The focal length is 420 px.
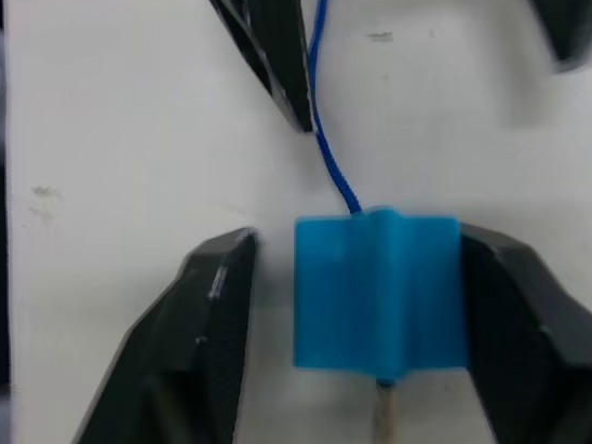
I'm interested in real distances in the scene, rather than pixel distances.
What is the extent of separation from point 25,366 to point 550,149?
13.6cm

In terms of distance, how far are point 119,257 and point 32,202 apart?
2.9 cm

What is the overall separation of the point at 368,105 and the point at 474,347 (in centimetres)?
6.1

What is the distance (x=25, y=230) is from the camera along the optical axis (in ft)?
0.359

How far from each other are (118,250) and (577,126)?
117mm

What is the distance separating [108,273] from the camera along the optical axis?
0.105 metres

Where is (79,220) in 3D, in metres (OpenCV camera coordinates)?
(-0.055, 0.000, 0.109)

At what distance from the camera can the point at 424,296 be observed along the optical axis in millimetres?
83

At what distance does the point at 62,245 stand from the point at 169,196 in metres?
0.030

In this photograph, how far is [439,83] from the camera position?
104 millimetres

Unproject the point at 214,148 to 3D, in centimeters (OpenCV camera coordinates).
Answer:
(-2.1, -1.9, 10.8)

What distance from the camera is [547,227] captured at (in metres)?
0.096

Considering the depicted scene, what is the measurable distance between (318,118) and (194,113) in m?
0.032

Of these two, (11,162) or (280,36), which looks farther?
(11,162)

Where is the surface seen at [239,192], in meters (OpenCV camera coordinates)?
(-0.014, -0.007, 0.106)

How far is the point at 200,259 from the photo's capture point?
0.287ft

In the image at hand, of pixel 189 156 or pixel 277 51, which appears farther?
pixel 189 156

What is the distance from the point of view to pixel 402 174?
0.101 metres

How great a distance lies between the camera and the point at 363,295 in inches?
3.24

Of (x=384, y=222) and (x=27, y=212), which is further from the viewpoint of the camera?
(x=27, y=212)

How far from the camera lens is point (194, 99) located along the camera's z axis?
111 mm
